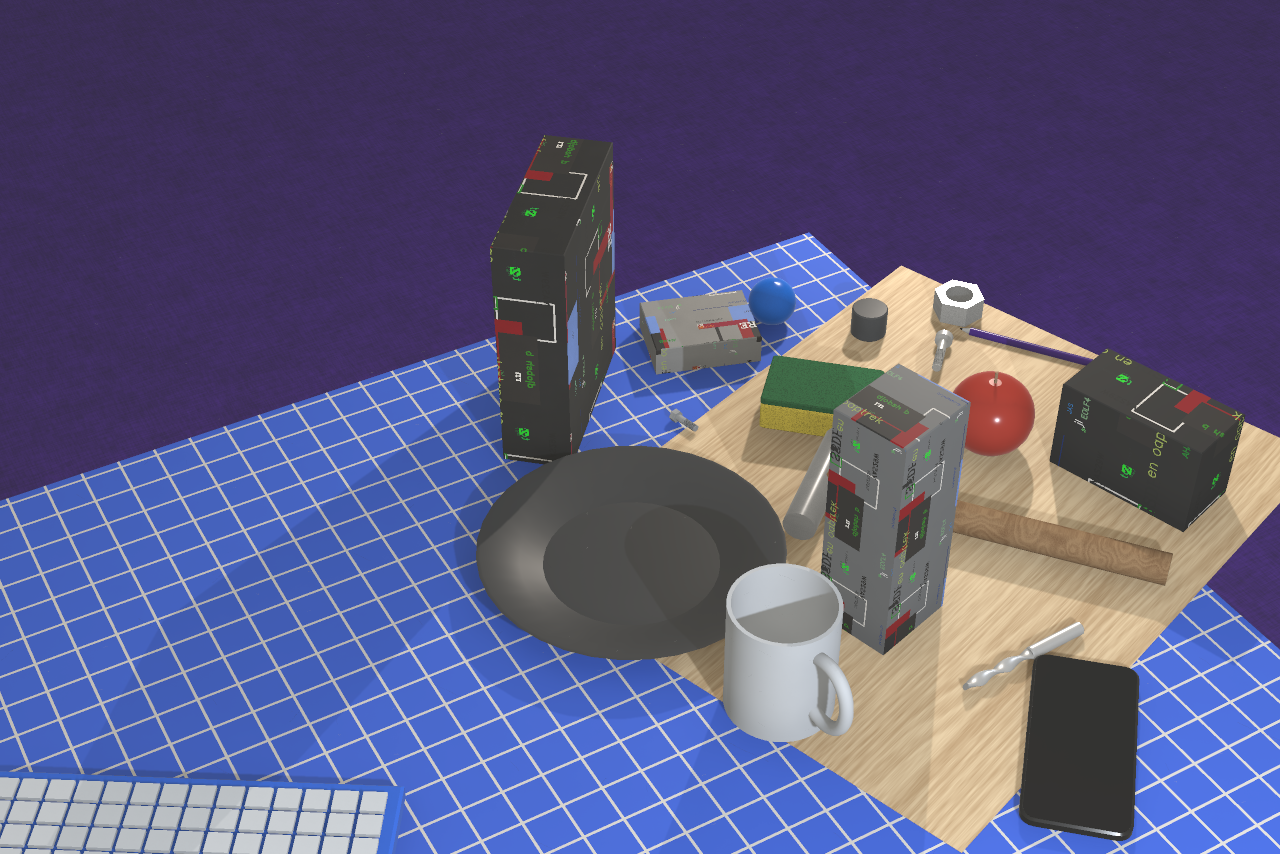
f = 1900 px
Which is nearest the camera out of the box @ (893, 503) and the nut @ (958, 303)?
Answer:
box
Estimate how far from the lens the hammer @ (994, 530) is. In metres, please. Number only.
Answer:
1.4
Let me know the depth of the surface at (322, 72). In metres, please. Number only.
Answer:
3.6
